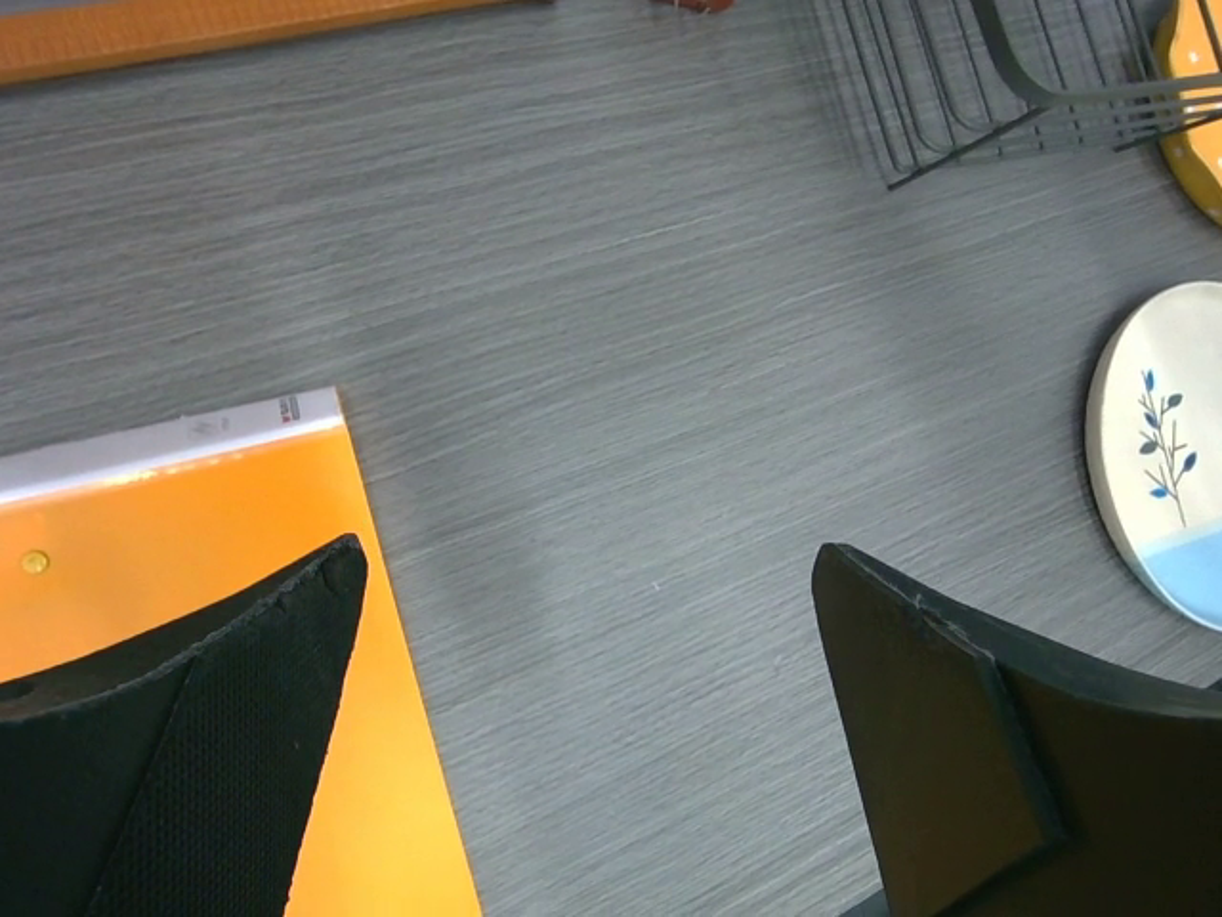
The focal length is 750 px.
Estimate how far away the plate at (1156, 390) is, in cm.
43.5
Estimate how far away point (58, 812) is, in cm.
6.5
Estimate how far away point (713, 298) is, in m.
0.36
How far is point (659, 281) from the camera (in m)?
0.36
